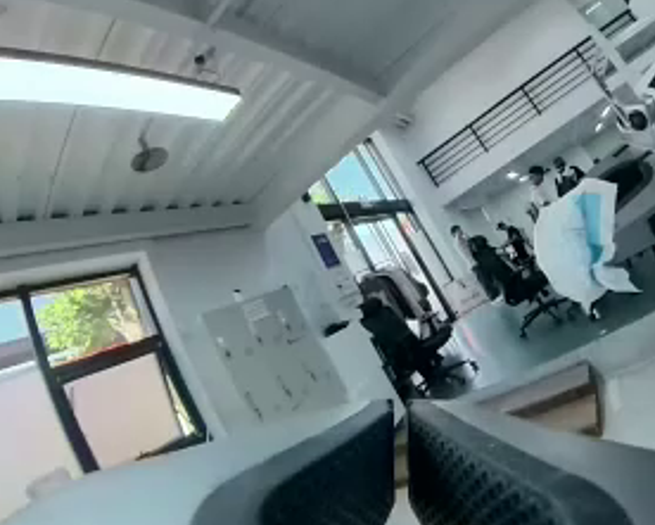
Say whether the surface at (269,298) is located less than 2 m from the camera that shot this.
No.
Range to the surface at (487,58) (meters)?
The picture puts the surface at (487,58) at a depth of 9.15 m.
Tell me the distance from the viewpoint to the surface at (210,317). Use meters.
Measured from the camera, the surface at (210,317) is 3.63 m away.
How far is the surface at (371,310) from me, looking through this camera (meters)?
Seen from the camera, the surface at (371,310) lies at a depth of 5.32 m.
How far apart, point to point, are the surface at (338,117) and the surface at (371,310) (meters)?
The vector from the surface at (338,117) to the surface at (371,310) has a length of 2.80 m.
Is the surface at (528,362) nearer the camera than the surface at (259,27), or is it the reverse?
Weighing the surface at (528,362) against the surface at (259,27) for camera distance, the nearer is the surface at (259,27).
